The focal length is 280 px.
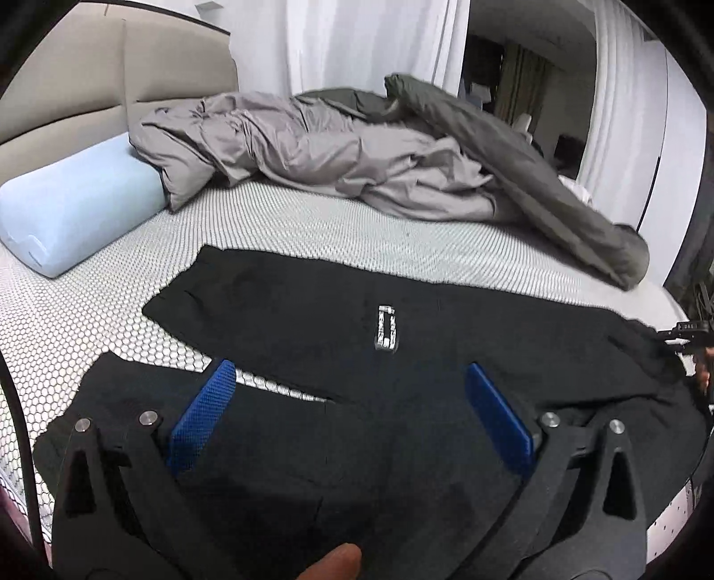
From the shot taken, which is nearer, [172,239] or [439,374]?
[439,374]

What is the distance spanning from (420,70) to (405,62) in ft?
0.41

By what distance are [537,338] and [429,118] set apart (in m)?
0.74

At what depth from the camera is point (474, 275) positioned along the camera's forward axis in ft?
1.60

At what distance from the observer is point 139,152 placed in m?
0.47

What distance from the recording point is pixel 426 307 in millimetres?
363

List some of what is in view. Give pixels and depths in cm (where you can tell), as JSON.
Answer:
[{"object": "small white logo", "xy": [386, 328], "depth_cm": 31.5}, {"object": "beige headboard", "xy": [67, 89]}, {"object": "light blue pillow", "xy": [76, 214]}, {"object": "crumpled grey duvet", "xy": [335, 156], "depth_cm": 63.6}]

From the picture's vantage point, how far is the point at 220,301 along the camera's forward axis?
310 millimetres

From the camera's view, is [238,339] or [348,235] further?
[348,235]

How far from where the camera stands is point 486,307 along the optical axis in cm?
38.1

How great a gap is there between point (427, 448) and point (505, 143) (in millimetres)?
751

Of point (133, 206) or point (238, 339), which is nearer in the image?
point (238, 339)

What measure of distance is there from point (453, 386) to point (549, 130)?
168.50 inches

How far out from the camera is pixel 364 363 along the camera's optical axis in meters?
0.27

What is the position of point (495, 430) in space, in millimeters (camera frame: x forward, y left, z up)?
(82, -54, -55)

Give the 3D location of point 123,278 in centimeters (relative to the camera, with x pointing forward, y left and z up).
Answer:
(31.8, 35.4, 0.6)

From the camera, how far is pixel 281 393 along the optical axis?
231 mm

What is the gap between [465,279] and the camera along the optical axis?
1.539ft
